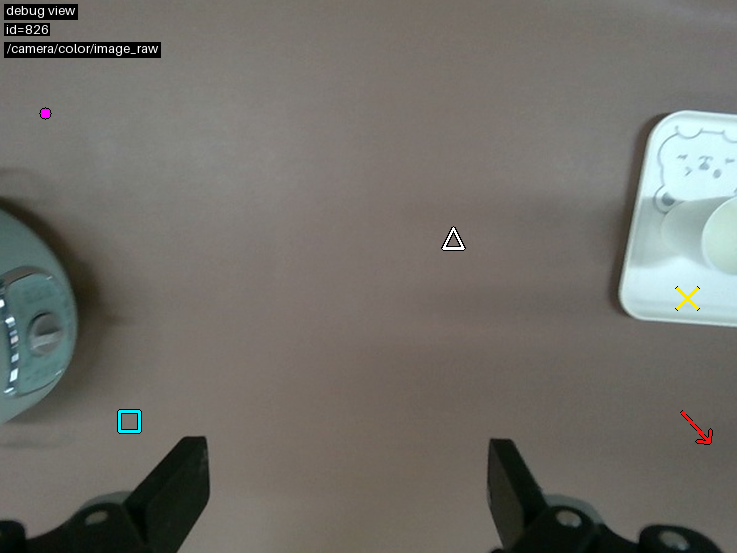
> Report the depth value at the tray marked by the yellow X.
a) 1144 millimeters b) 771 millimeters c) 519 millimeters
c)
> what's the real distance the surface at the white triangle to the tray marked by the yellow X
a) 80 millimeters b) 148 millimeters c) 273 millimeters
c)
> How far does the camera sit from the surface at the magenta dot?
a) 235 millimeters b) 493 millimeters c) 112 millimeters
b)
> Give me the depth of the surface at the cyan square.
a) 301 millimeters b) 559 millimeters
b)
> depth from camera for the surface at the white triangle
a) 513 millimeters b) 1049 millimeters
a)
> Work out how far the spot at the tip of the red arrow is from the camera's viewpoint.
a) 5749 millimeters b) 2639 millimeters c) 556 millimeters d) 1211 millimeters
c)
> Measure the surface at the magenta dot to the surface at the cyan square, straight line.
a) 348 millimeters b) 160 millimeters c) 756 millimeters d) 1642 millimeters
a)
